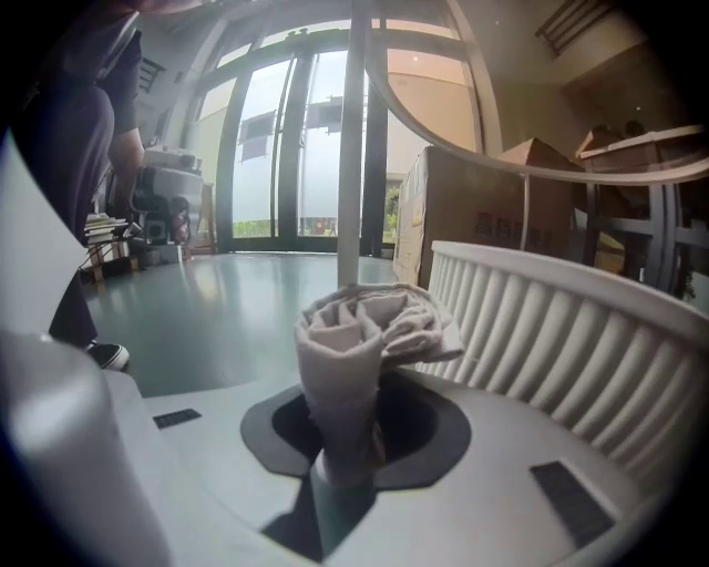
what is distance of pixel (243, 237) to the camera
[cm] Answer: 154.1 cm.
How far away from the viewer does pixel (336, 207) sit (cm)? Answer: 141.3 cm.
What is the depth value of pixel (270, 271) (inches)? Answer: 33.4 in.
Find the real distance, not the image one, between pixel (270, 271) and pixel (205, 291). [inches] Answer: 13.9 in.
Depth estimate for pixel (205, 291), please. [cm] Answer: 53.9 cm.
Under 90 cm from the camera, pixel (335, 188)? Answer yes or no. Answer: No.
